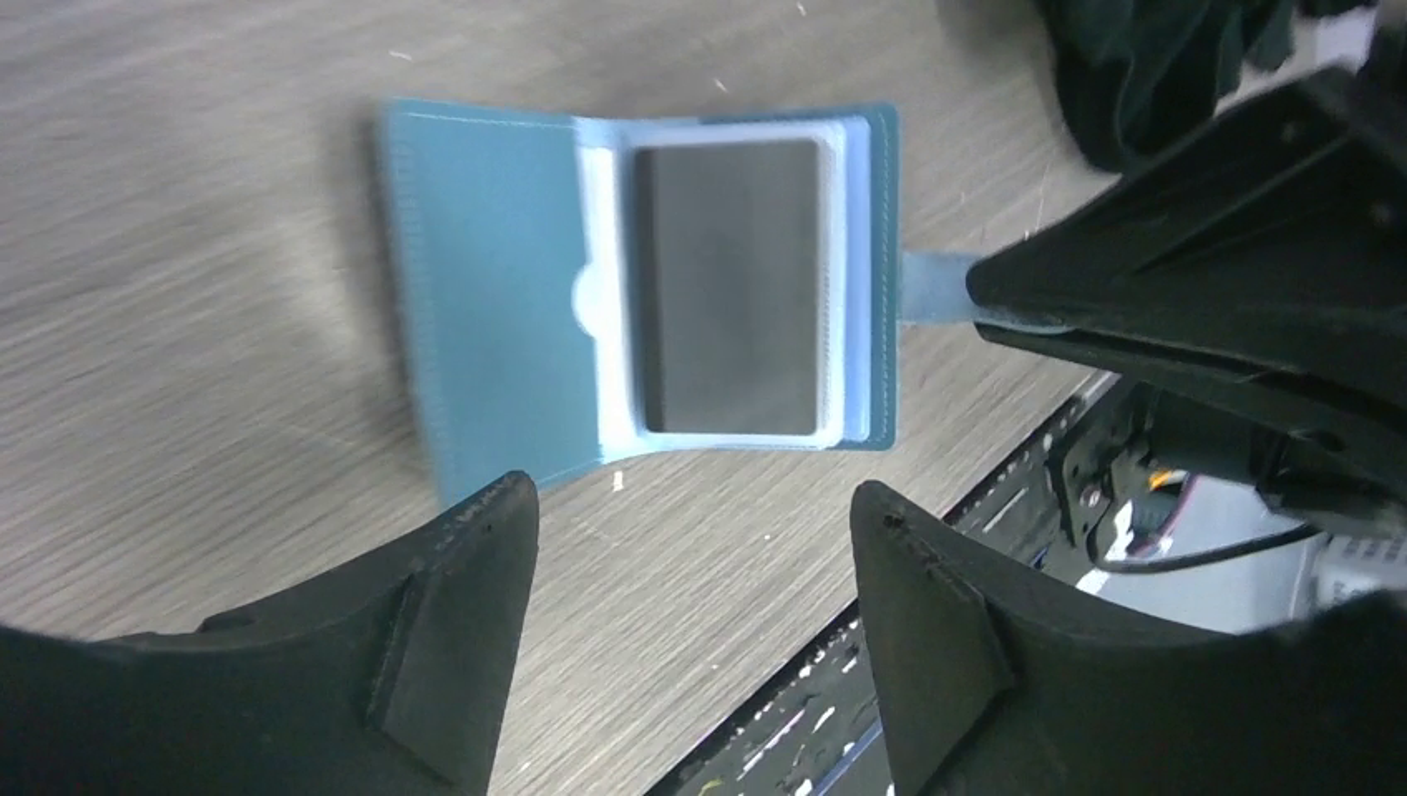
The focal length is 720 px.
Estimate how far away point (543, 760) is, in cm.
23.7
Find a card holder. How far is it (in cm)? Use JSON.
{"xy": [515, 194], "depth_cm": 19.1}
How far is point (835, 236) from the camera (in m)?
0.203
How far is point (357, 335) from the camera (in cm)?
18.4
